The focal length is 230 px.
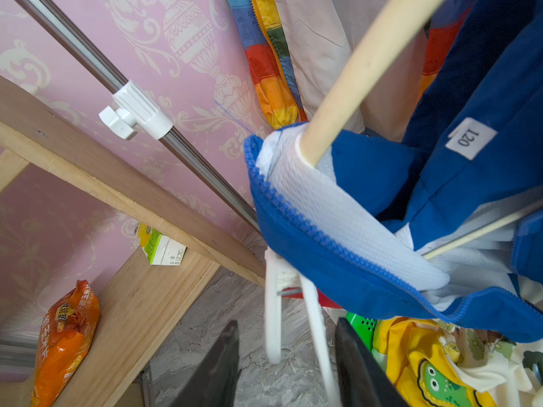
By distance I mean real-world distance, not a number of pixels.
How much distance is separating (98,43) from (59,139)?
20.7cm

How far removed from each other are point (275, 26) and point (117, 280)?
500mm

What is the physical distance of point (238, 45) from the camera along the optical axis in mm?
439

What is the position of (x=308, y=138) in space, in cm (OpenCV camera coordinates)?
(1.2, -1.9, 7.1)

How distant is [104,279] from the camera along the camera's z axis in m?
0.506

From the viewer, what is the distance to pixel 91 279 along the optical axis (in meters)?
0.493

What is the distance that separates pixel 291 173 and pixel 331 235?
2.5cm

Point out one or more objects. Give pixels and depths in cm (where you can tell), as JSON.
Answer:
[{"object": "blue jacket", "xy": [493, 88]}, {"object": "shelf", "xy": [112, 190], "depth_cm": 22.5}]

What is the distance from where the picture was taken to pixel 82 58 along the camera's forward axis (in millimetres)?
201

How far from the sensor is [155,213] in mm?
257

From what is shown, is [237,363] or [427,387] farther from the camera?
[427,387]

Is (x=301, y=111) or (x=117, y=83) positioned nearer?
(x=117, y=83)

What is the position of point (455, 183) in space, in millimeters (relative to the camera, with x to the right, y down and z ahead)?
(86, -9, 101)

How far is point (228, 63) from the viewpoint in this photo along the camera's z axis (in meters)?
0.444

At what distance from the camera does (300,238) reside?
0.260 feet

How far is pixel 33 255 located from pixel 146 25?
0.410m

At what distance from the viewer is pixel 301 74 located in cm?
40.7

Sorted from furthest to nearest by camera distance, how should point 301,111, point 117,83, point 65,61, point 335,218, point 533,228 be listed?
point 301,111 → point 65,61 → point 117,83 → point 533,228 → point 335,218
